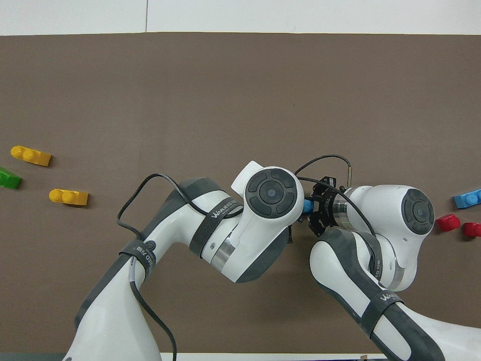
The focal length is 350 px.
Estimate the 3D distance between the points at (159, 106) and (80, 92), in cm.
20.6
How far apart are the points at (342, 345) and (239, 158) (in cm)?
51.0
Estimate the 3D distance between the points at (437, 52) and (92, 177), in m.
0.93
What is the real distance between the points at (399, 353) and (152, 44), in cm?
88.0
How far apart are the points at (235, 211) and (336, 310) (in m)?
0.46
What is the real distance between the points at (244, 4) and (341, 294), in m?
0.78
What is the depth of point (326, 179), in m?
0.75
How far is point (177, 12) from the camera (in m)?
0.91
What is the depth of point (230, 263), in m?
0.48
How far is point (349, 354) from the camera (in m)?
0.81
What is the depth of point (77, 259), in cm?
83.8
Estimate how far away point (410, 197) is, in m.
0.52
